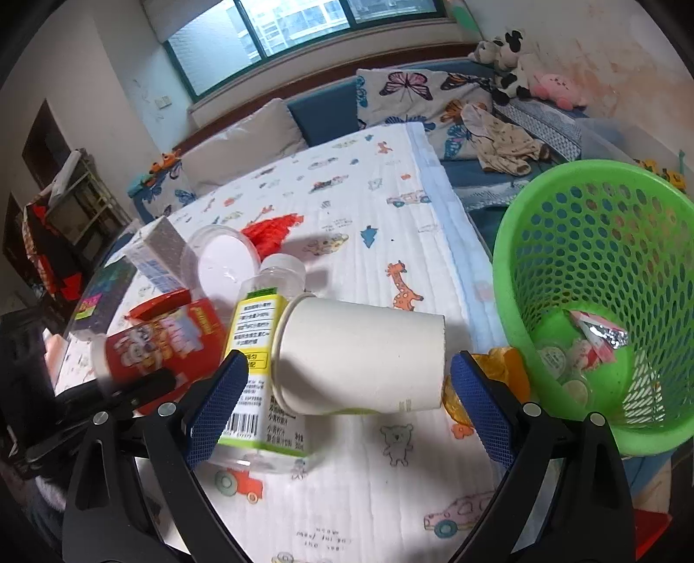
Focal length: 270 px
Prompt: The surface at (x=220, y=344) is how far from the camera (centimeters)? A rough figure will do. Don't use digits.
Response: eighteen centimetres

Prompt: Is the surface at (x=459, y=118) or the surface at (x=368, y=254) the nearer one?
Response: the surface at (x=368, y=254)

Prompt: Depth reading at the surface at (x=492, y=178) (centimeters)? A rough figure will do. Don't use digits.
Response: seventy-two centimetres

